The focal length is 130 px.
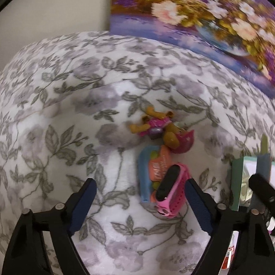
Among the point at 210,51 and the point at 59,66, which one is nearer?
the point at 59,66

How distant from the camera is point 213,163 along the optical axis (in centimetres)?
17.5

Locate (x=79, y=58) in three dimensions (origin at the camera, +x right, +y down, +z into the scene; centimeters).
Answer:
(-13.7, -18.8, 24.3)

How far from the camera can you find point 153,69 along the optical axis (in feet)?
0.762

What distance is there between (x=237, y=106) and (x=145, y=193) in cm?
26.4

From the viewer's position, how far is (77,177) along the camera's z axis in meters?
0.158

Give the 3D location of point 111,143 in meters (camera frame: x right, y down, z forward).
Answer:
(-0.036, 0.008, 0.178)

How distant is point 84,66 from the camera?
0.761 feet

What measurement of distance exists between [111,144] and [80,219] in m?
0.120

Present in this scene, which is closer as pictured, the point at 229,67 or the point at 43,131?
the point at 43,131

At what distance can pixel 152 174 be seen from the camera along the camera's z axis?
0.483 feet

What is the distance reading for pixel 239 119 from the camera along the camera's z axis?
0.684 ft

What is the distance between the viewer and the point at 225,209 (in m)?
0.059

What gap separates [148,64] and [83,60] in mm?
148

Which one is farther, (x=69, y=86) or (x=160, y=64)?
(x=160, y=64)

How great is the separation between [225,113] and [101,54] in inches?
11.68

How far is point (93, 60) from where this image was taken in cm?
23.8

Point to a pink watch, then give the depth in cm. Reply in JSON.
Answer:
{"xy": [171, 188], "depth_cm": 12.5}
